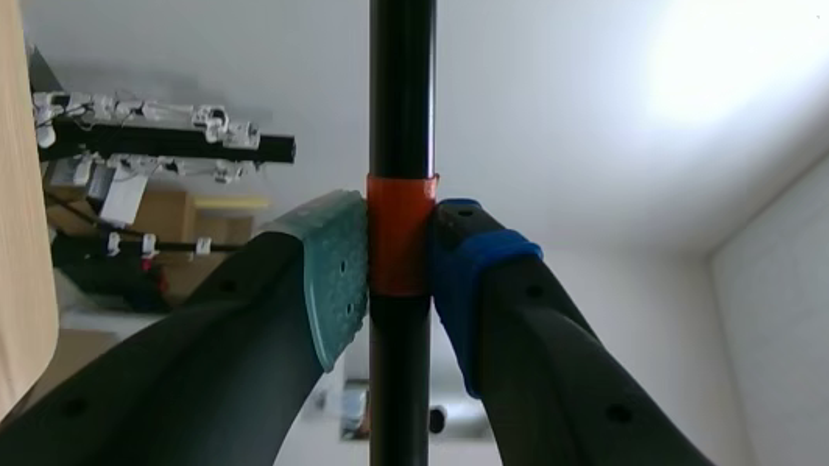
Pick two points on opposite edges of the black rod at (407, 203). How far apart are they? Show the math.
True size ≈ 1.2 cm
Endpoints: (366, 203), (432, 204)
Size in pixels = √((432 − 366)² + (204 − 203)²) = 66 px
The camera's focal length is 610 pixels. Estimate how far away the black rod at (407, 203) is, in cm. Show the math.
Distance from the camera = focal length × true size ÷ size in pixels = 610 × 1.2 ÷ 66 = 11.1 cm
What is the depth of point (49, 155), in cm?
179.5
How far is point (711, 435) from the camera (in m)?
2.565
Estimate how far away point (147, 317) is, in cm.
226.1
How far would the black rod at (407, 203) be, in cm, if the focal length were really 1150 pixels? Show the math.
Distance from the camera = focal length × true size ÷ size in pixels = 1150 × 1.2 ÷ 66 = 20.9 cm
